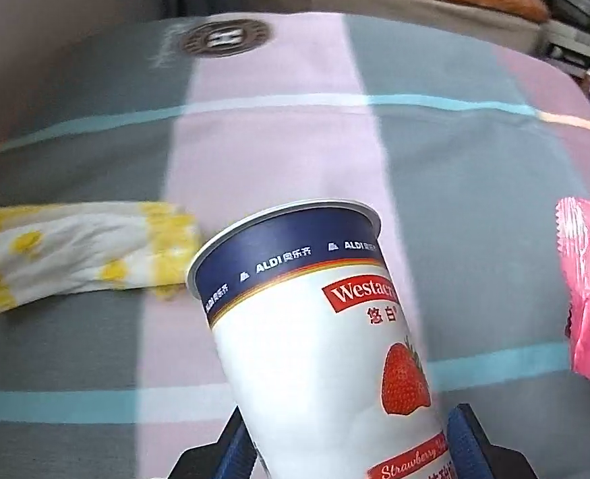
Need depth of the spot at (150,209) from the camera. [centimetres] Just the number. 20.0
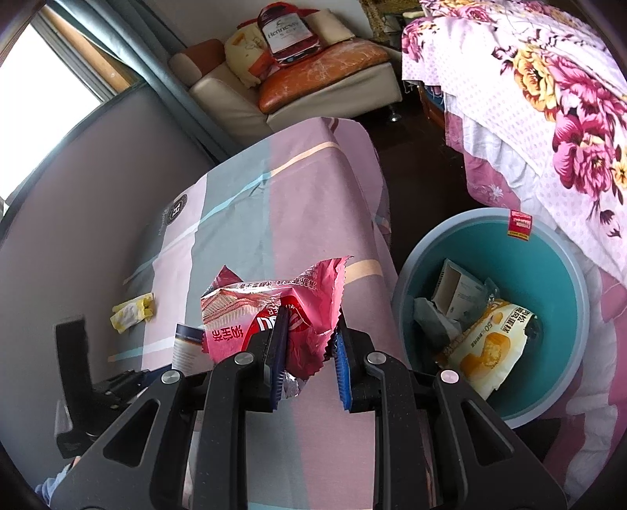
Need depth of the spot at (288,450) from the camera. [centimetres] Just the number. 14.8
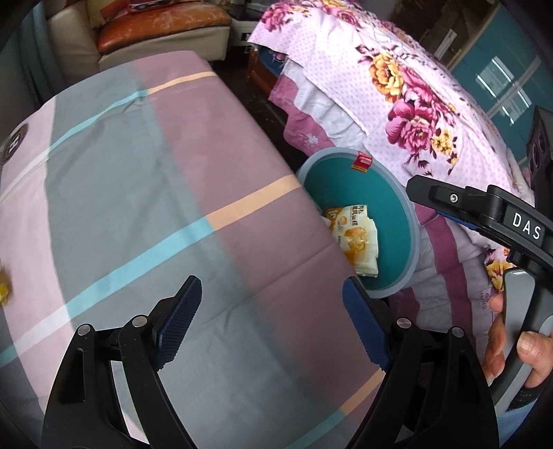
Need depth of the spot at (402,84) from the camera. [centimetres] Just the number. 27.9
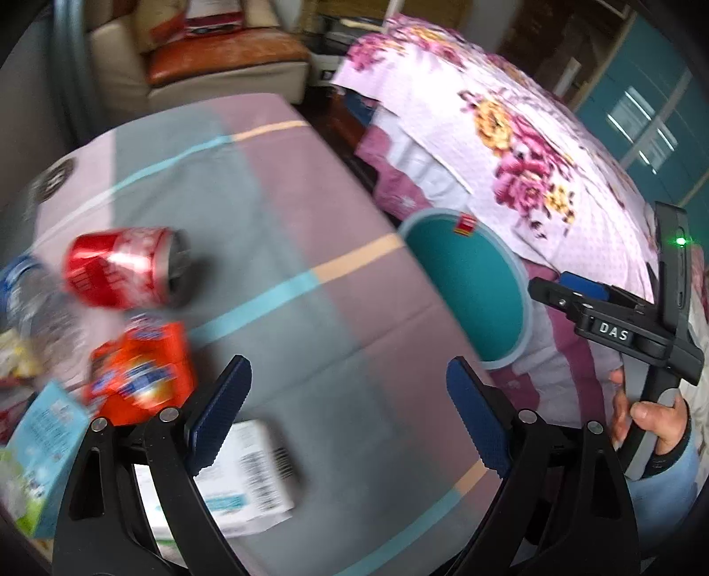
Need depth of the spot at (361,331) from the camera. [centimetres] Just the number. 19.9
